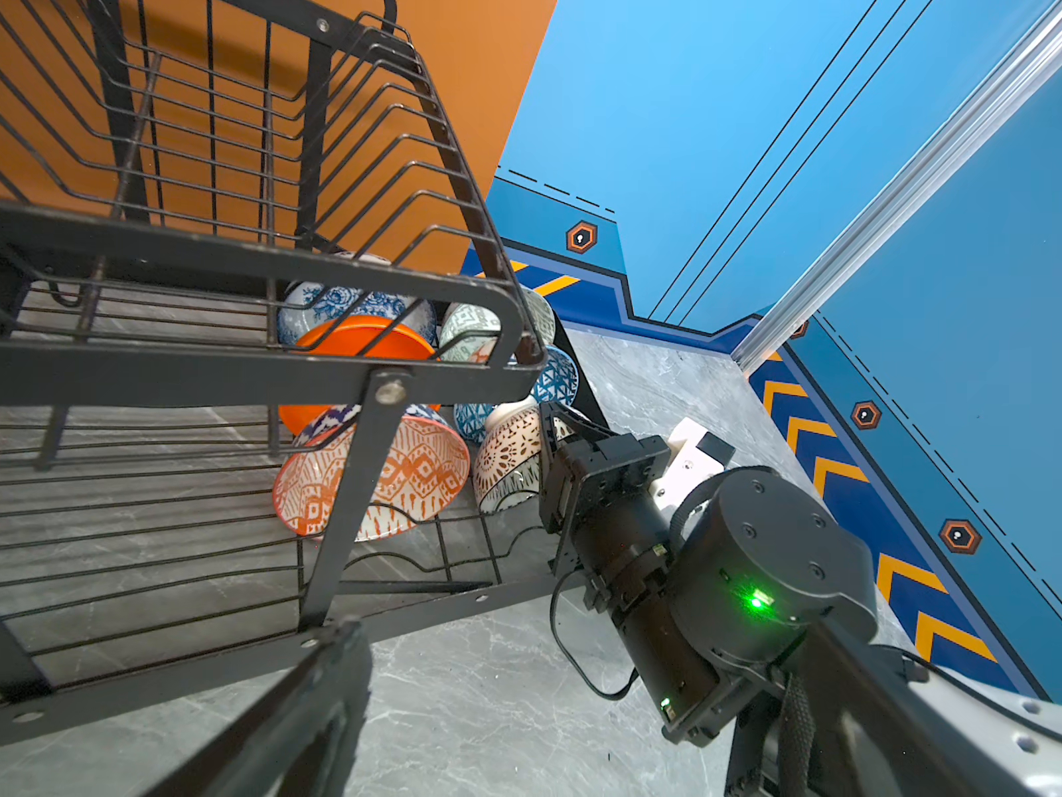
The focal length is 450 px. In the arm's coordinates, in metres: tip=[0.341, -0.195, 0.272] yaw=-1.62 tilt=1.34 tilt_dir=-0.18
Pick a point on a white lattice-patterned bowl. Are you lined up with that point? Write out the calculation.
White lattice-patterned bowl: at (510, 455)
Where the gripper would land if lowered vertically: below the picture
Error right in the picture ~ 0.025 m
Error up in the picture ~ 0.177 m
Picture right, in the arm's axes = (cos(yaw), sin(yaw)) = (cos(-1.62), sin(-1.62)) = (-0.049, -0.999)
Picture up, in the arm's axes = (-sin(yaw), cos(yaw)) = (0.999, -0.049)
Move = error right * picture right + error up * picture up = 0.025 * (-0.049, -0.999) + 0.177 * (0.999, -0.049) = (0.176, -0.034) m
Goal = tip + move = (0.341, -0.195) + (0.176, -0.034) = (0.517, -0.229) m
Distance to move = sqrt(0.176**2 + (-0.034)**2) = 0.179 m
Lined up (within 0.02 m)? 0.179 >= 0.02, so no
